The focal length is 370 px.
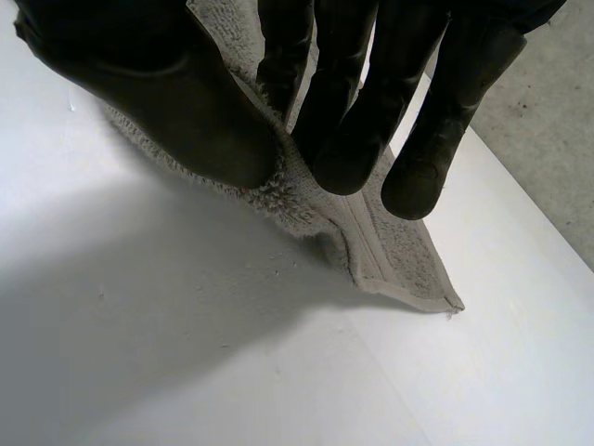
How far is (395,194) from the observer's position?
11.3 cm

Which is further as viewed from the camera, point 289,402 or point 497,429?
point 497,429

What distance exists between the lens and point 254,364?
14.2cm

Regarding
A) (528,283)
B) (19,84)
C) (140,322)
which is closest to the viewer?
(140,322)

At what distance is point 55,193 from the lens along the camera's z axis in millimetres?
133

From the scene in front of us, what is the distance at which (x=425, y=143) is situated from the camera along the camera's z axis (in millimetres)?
113

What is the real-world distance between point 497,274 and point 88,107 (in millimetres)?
341

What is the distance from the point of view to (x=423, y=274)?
9.03 inches

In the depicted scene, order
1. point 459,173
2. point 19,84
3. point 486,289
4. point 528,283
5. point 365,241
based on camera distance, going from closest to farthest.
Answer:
point 19,84 < point 365,241 < point 486,289 < point 528,283 < point 459,173

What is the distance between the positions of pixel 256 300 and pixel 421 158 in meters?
0.09

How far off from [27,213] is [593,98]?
674 mm

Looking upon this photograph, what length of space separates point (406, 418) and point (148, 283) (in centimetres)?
13.4

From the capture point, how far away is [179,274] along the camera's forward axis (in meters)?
0.14

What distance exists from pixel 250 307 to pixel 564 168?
0.60 metres

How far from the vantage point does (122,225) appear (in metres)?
0.14

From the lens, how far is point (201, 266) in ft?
0.50

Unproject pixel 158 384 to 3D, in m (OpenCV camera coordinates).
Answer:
(-0.044, 0.053, 0.117)

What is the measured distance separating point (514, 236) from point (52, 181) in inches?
17.88

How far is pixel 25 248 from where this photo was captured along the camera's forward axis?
0.12m

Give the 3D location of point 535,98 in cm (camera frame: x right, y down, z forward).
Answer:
(37.4, -18.8, 55.8)

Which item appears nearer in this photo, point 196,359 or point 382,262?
point 196,359

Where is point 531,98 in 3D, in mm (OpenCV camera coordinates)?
(369, -189, 563)

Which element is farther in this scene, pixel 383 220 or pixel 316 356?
pixel 383 220
